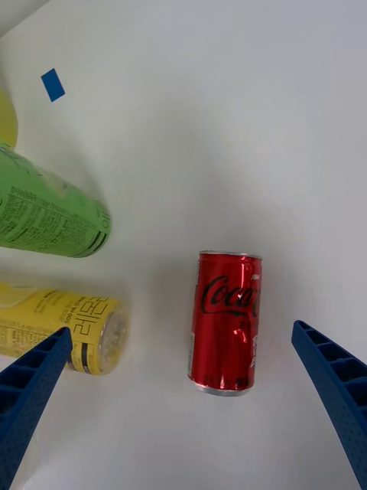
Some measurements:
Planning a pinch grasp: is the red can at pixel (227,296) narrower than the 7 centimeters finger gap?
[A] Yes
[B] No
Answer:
[A]
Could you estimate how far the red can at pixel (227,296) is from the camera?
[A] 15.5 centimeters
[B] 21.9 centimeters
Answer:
[B]
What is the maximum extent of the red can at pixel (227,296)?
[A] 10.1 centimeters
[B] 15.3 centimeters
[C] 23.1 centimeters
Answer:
[A]
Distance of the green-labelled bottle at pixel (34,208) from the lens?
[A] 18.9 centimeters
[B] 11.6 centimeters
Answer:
[A]
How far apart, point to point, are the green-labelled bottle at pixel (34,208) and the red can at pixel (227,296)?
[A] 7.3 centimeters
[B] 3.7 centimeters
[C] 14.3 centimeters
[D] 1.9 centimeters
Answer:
[C]
